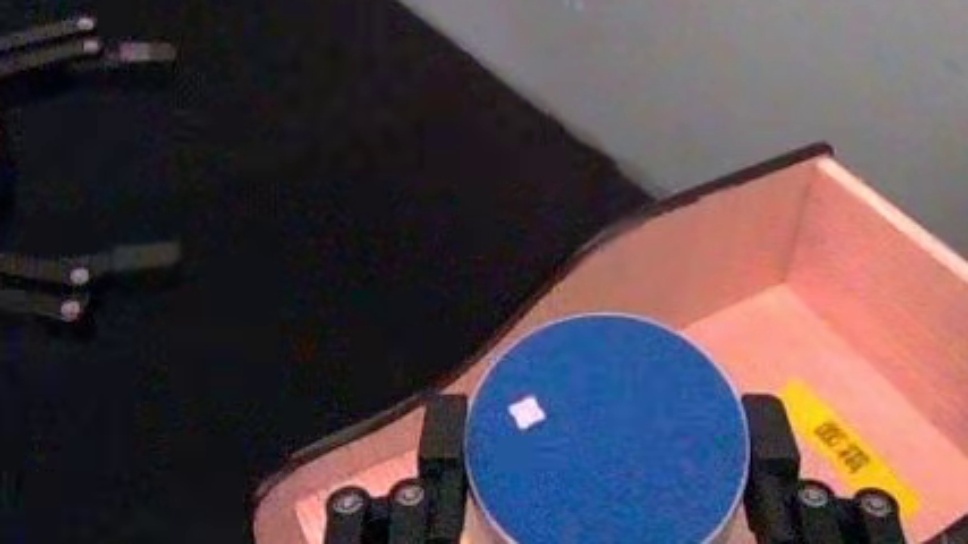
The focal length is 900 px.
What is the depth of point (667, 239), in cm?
25.8
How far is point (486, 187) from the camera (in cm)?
47.6
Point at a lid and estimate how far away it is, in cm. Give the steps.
Location: (608, 443)
Edge pixels: (465, 446), (749, 446)
Span in pixels = 749 - 465 = 284 px
Actual span ~ 4.6 cm
Distance from the camera = focal length * actual span / span in pixels = 900 * 4.6 / 284 = 14.6 cm
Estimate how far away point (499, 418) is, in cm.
14.9
